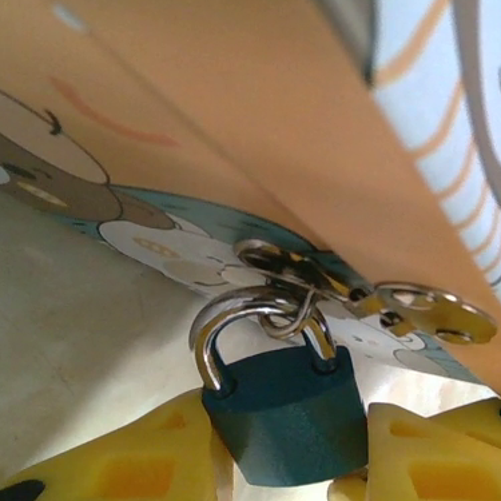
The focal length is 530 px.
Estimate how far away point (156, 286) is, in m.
0.111
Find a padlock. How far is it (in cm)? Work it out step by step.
Location: (286, 408)
Opposite edges: (205, 406), (352, 365)
Size in the image = √((352 − 205)² + (406 − 365)²) = 153 px
Physical size ≈ 2.4 cm
Depth = focal length × physical size / size in the image = 530 × 2.4 / 153 = 8.3 cm
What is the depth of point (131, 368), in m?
0.107
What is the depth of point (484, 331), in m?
0.068
